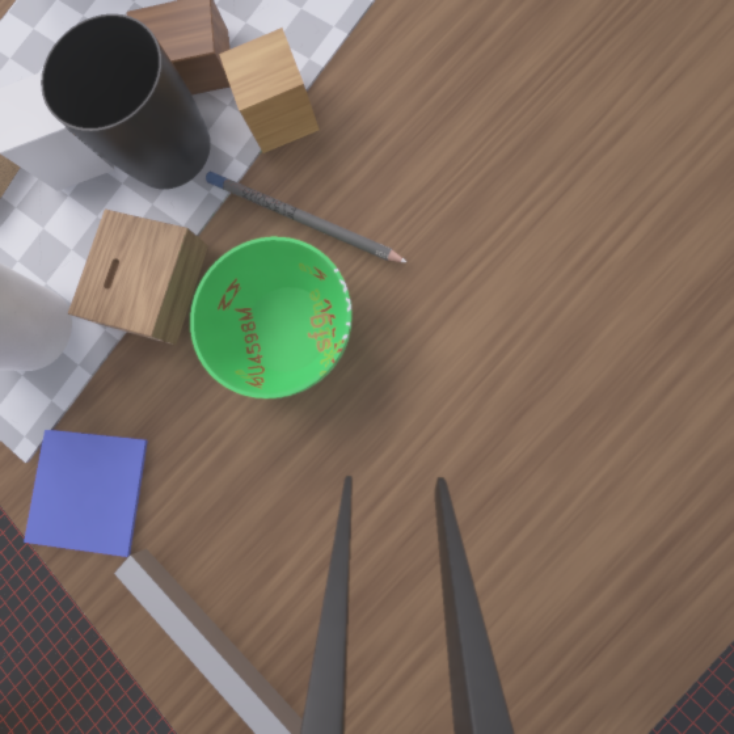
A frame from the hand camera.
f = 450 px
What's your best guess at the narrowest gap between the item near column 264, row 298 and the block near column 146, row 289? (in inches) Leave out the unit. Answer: 0.9
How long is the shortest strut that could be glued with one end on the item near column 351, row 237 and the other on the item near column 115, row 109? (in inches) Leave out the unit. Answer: 0.3
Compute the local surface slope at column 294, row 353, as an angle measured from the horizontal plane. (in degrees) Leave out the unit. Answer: 0
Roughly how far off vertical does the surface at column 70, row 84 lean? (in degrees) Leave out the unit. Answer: 1
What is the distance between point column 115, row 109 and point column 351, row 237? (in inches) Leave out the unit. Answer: 7.0
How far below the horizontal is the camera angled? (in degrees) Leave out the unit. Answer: 80
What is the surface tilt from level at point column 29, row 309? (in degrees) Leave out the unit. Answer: 83
